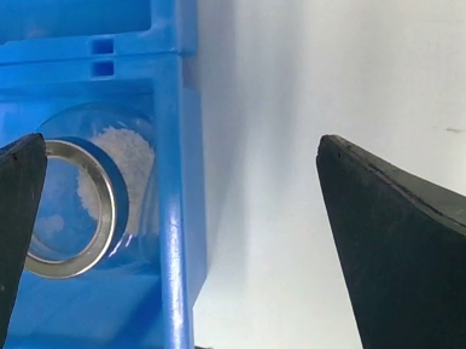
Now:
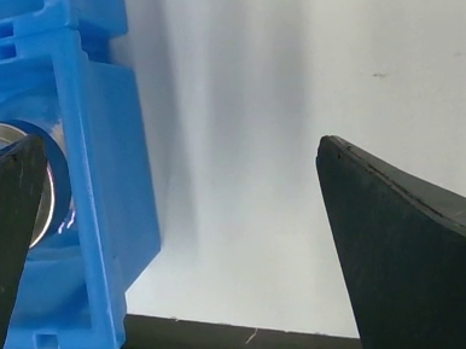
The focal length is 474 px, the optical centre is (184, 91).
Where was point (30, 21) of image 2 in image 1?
[133, 40]
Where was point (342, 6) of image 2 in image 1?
[422, 56]
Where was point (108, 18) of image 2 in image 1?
[186, 39]
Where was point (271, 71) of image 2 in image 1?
[341, 112]
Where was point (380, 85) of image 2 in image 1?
[453, 139]
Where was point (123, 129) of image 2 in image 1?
[192, 154]
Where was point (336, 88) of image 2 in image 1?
[407, 137]
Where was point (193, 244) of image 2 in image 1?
[241, 275]
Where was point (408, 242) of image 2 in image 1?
on the gripper
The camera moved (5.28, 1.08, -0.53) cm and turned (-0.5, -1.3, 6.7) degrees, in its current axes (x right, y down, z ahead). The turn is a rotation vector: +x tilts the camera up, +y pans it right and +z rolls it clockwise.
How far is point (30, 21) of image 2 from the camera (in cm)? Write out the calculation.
Match in image 1: (133, 40)
Lens distortion: small
With the camera's turn undone = (133, 40) rotated by (0.5, 1.3, -6.7) degrees = (138, 42)
Disparity in x = 138 - 30 = 108 px
Pixels from centre = 138 - 184 = -46 px
Depth = (focal length × move right - pixels from centre × move ahead) / disparity = (474 × 5.28 - (-46) × (-0.53)) / 108 = (2502.72 - 24.38) / 108 = 2478.34 / 108 = 22.9 cm
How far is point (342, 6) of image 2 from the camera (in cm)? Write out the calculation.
Match in image 1: (422, 56)
Lens distortion: small
With the camera's turn undone = (422, 56) rotated by (0.5, 1.3, -6.7) degrees = (430, 23)
Disparity in x = 430 - 342 = 88 px
Pixels from centre = 430 - 184 = 246 px
Depth = (focal length × move right - pixels from centre × move ahead) / disparity = (474 × 5.28 - 246 × (-0.53)) / 88 = (2502.72 - (-130.38)) / 88 = 2633.1 / 88 = 29.9 cm
